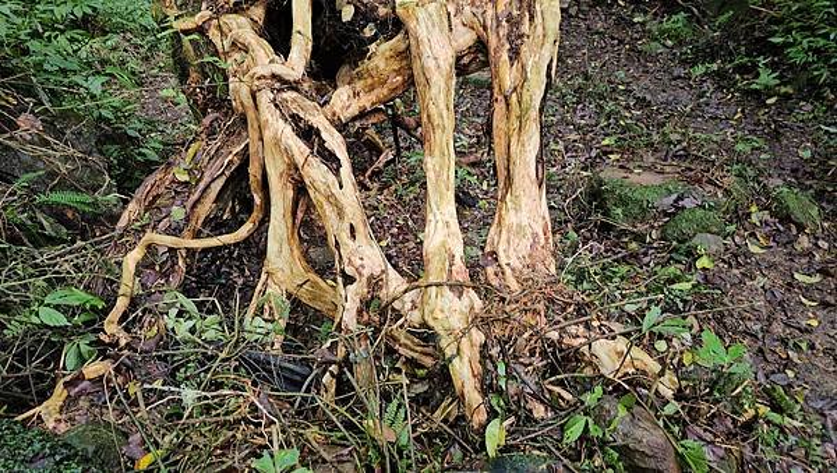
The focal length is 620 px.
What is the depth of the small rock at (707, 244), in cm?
427.7
